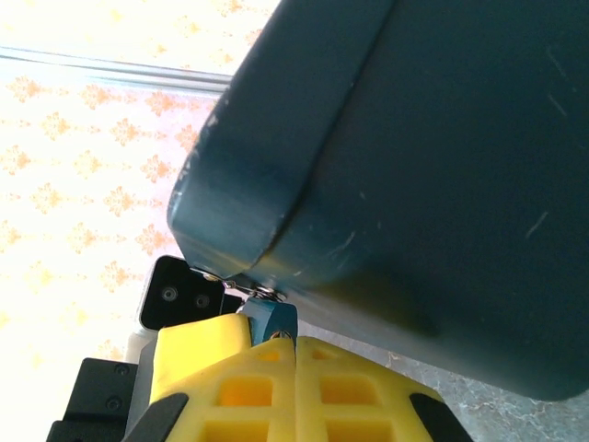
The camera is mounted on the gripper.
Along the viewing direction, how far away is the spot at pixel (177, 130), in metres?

0.739 metres.

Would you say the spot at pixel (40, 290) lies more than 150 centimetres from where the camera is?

No.

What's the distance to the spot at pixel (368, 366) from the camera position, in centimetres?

7.4 centimetres.

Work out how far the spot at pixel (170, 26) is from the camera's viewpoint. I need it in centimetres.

61.2 centimetres.

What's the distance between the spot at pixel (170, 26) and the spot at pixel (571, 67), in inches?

26.8 inches.

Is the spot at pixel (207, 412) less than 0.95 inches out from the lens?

No.

